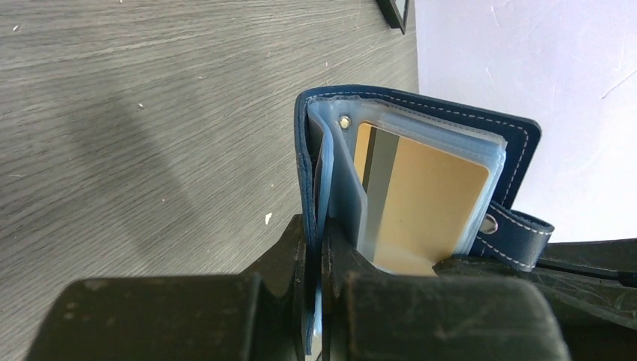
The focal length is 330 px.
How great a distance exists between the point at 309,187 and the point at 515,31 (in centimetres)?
63.4

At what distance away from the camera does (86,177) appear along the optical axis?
0.490ft

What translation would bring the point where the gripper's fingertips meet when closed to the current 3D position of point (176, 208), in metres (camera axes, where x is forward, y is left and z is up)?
(0.043, 0.081, 0.002)

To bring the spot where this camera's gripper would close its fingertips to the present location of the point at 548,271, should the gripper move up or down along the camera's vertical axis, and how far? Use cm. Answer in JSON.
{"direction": "down", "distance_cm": 2.2}

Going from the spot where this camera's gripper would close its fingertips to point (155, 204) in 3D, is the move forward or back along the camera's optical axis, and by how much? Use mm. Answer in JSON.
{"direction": "forward", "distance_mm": 31}

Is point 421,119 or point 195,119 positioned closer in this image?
point 421,119

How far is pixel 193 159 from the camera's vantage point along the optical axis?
200 millimetres

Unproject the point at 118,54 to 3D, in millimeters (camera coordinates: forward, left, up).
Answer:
(158, 98, 62)

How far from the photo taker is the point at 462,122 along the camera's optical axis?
124 mm

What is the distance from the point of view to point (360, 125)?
130 millimetres

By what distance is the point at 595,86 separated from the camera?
0.555 meters

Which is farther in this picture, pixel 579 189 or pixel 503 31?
pixel 579 189

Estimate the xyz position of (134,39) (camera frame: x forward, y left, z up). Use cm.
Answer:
(16.4, 9.4, 7.3)

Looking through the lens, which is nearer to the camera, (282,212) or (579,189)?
(282,212)

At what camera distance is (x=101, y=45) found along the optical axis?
151mm

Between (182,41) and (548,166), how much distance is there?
708 millimetres

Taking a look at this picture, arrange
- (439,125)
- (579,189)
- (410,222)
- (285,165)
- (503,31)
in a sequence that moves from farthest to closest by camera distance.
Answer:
(579,189), (503,31), (285,165), (410,222), (439,125)

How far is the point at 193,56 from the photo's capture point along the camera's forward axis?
19.5cm

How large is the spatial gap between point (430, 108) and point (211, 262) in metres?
0.169

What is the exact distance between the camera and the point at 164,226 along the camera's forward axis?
0.186 meters

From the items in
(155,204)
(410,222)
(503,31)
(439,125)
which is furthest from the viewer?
(503,31)

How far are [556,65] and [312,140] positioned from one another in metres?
0.639

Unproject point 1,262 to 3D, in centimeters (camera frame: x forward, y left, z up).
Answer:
(12.6, 12.4, -3.2)

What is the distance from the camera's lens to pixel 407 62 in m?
0.577

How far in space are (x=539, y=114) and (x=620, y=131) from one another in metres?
0.126

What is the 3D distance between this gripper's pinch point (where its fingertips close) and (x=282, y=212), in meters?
0.138

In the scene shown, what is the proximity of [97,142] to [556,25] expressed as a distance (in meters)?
0.682
